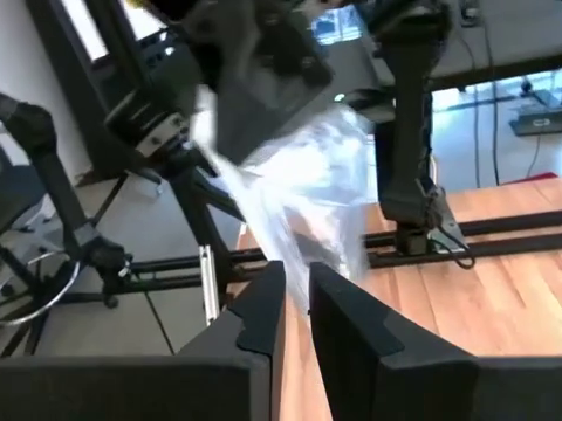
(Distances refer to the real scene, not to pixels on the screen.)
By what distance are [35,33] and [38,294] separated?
176.8cm

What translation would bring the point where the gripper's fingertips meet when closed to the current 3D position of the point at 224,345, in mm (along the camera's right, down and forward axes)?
(-14, 3, -49)

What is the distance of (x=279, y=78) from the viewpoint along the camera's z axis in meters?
0.163

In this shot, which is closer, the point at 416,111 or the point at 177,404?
the point at 177,404

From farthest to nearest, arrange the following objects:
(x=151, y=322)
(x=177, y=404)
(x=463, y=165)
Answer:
(x=463, y=165) > (x=151, y=322) > (x=177, y=404)

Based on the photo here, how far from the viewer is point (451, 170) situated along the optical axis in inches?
82.96

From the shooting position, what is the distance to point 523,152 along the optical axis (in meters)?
2.096

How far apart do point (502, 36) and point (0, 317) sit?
7.506 feet

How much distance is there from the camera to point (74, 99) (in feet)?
8.446

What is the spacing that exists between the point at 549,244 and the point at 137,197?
93.70 inches

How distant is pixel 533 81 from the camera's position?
259.0 centimetres

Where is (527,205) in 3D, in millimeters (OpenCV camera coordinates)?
(464, -10, 734)

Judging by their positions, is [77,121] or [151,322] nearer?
[151,322]

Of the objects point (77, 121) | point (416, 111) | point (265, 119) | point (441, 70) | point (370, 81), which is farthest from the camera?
point (77, 121)

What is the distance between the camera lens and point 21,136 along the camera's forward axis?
597 mm

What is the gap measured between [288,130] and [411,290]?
55.8cm

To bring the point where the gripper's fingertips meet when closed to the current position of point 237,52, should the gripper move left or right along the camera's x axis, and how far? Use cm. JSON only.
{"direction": "left", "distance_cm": 2.2}

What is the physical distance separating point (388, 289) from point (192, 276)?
1.230 feet

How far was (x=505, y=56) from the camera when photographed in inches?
30.74

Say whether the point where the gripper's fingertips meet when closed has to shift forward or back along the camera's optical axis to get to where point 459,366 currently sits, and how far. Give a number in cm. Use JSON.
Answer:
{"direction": "back", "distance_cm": 7.0}

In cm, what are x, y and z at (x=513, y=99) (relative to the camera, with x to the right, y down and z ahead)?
(150.5, -71.9, 252.0)

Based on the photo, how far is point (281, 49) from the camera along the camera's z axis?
6.48 inches

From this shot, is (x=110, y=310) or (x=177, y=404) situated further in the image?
(x=110, y=310)

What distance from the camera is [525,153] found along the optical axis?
2.085 meters

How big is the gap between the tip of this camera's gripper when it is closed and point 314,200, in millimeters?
55

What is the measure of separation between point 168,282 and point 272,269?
0.713 meters

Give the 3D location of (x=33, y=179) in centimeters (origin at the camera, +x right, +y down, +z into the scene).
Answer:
(-126.6, -15.8, 186.0)
